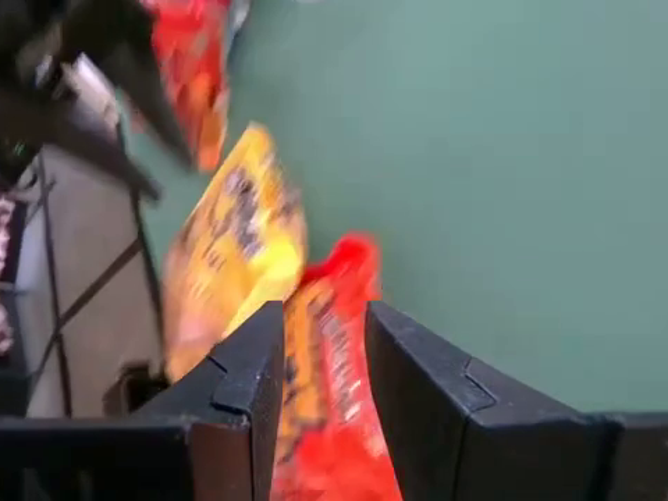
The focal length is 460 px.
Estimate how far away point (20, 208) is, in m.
2.904
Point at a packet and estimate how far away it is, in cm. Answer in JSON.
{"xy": [235, 256], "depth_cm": 24.1}
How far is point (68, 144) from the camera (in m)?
0.194
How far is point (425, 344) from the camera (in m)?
0.081
